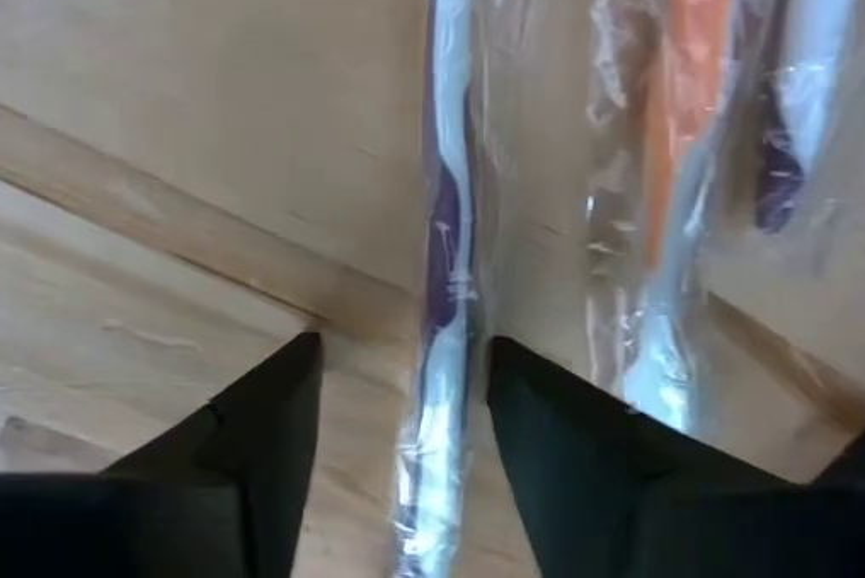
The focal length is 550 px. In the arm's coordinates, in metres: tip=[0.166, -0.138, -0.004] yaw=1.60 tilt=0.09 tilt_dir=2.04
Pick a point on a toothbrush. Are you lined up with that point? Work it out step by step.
Toothbrush: pixel (435, 430)
Going straight down, the gripper lands at: (409, 372)
Gap right in the picture ≈ 0.005 m
Gap up in the picture ≈ -0.012 m
Picture right, in the arm's axes = (cos(yaw), sin(yaw)) = (cos(1.60), sin(1.60)) = (-0.029, 1.000)
Picture up, in the arm's axes = (-sin(yaw), cos(yaw)) = (-1.000, -0.029)
Move = gap right · picture right + gap up · picture up = 0.005 · (-0.029, 1.000) + (-0.012) · (-1.000, -0.029) = (0.012, 0.005) m
Target = tip + move = (0.166, -0.138) + (0.012, 0.005) = (0.178, -0.133) m
Length of the move = √(0.012² + 0.005²) = 0.013 m
Lined up (within 0.02 m)? 0.013 < 0.02, so yes
